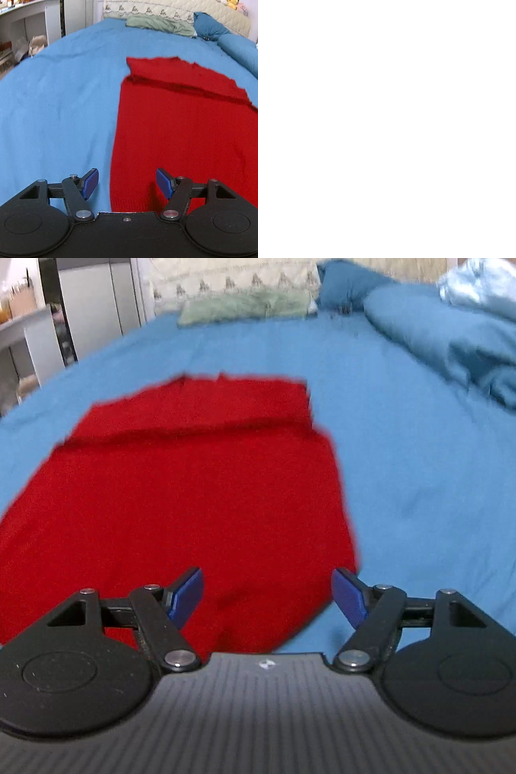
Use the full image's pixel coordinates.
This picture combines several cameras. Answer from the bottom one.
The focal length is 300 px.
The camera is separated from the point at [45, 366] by 977 millimeters.
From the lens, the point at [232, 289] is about 1275 millimeters away.
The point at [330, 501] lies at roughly 335 millimeters from the camera.
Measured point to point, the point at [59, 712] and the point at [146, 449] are 439 millimeters apart.
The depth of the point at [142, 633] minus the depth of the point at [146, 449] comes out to -358 millimeters.
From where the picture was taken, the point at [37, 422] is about 580 millimeters away.
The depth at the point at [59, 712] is 37 millimeters.
